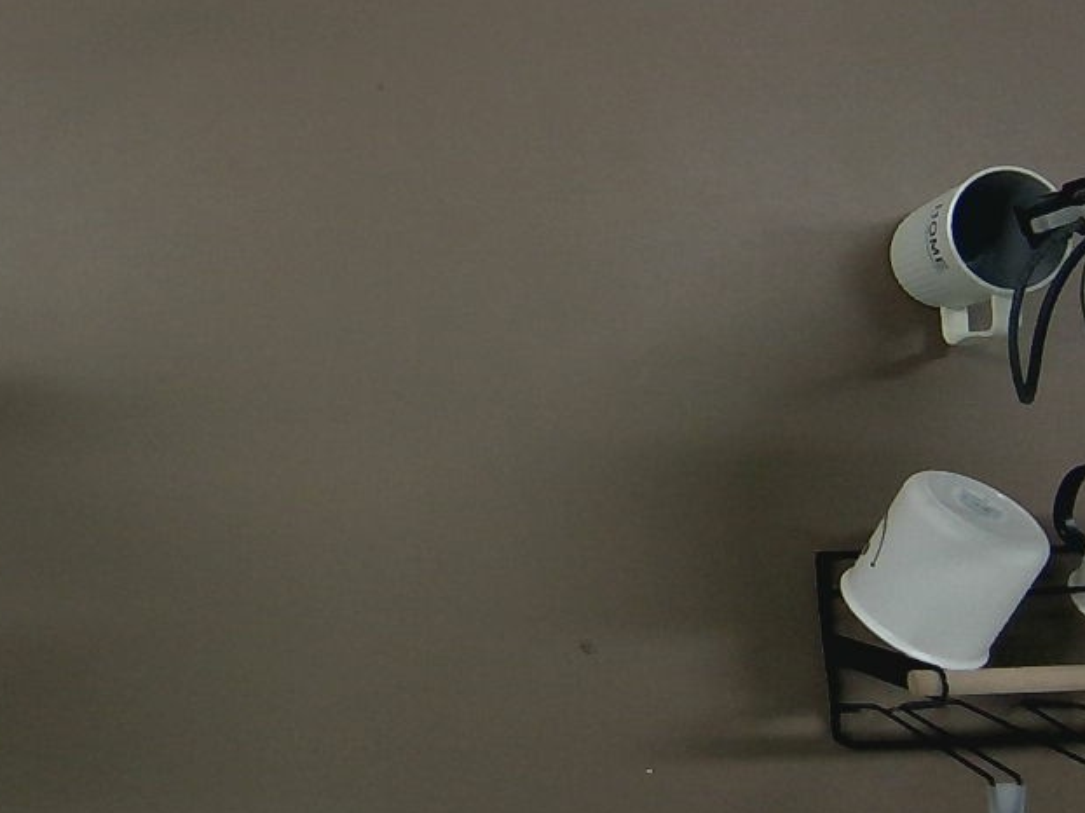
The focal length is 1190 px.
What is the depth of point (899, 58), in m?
0.878
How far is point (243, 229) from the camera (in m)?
0.870
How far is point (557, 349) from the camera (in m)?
0.853
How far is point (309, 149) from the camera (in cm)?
87.6
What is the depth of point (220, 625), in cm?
84.0
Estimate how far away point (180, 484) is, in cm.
84.7
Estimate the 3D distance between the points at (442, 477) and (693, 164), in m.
0.294
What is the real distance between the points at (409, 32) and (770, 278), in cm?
31.8
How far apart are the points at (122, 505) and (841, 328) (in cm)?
52.7
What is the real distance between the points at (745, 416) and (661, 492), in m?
0.081
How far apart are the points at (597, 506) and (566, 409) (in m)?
0.072
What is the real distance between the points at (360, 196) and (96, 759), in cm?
43.8
